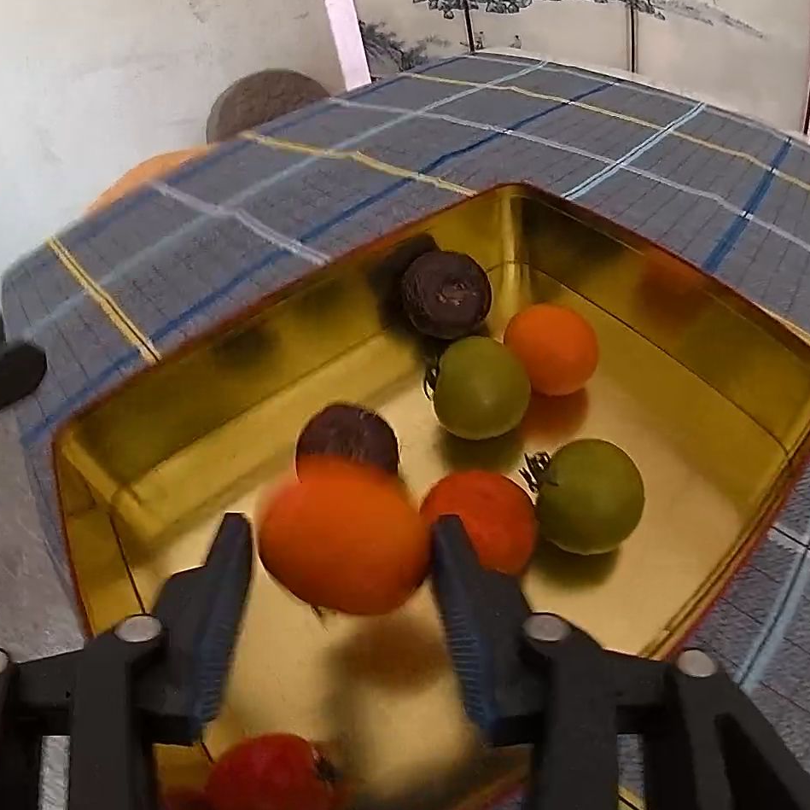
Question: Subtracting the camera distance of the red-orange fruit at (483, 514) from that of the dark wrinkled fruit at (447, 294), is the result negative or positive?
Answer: positive

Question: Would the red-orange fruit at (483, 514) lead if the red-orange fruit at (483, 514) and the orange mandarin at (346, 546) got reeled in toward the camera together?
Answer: no

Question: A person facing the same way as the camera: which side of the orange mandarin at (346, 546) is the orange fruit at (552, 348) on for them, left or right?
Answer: right

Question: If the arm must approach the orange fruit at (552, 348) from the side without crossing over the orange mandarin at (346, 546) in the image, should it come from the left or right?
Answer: right

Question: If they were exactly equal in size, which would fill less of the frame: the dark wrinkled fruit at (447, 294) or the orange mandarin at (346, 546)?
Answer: the dark wrinkled fruit

